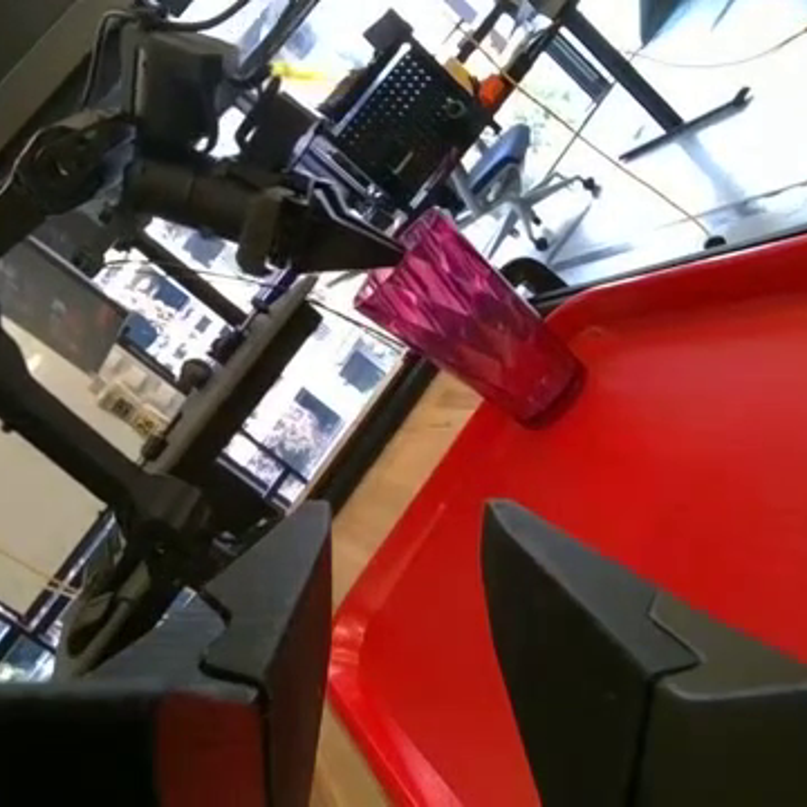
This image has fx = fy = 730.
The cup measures 2.8in across.
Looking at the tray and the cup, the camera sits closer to the tray.
